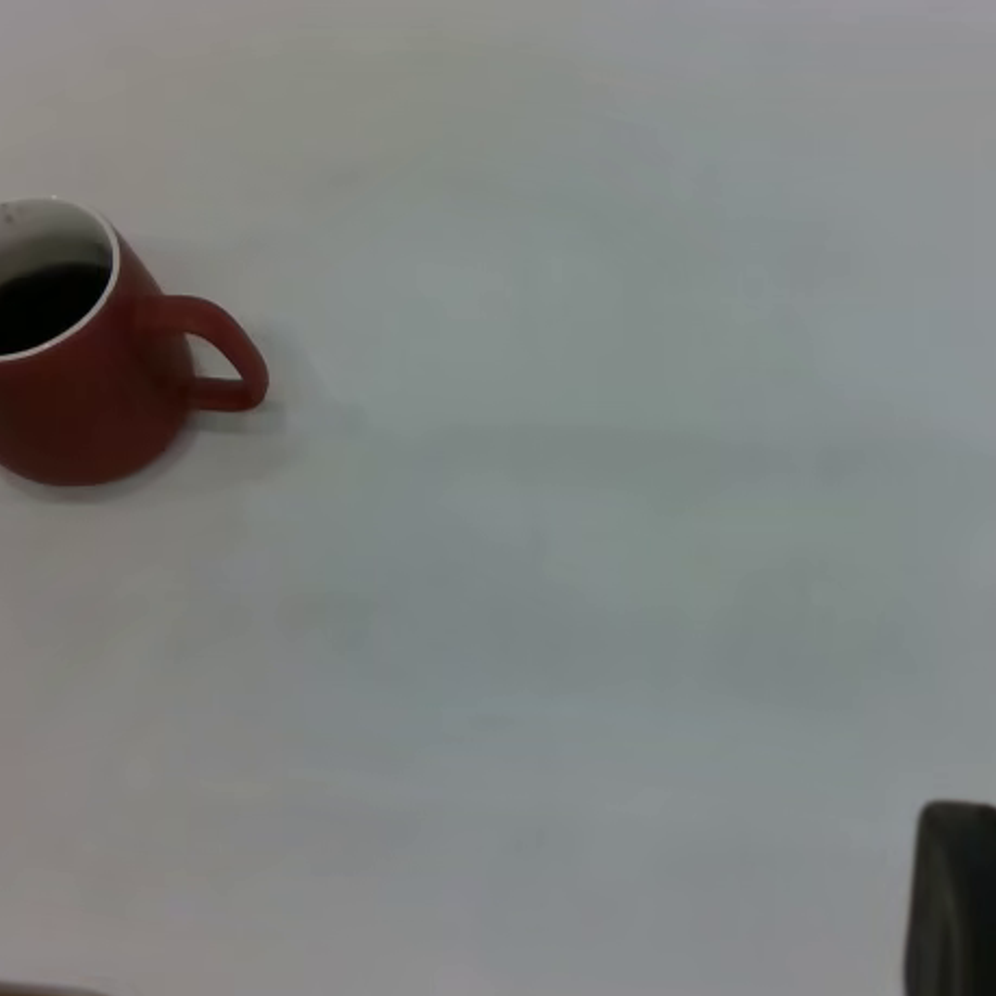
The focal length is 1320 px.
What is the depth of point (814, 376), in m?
0.602
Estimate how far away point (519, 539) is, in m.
0.559
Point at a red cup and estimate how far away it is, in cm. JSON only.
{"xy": [64, 391], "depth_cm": 51.5}
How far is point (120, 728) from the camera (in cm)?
51.6
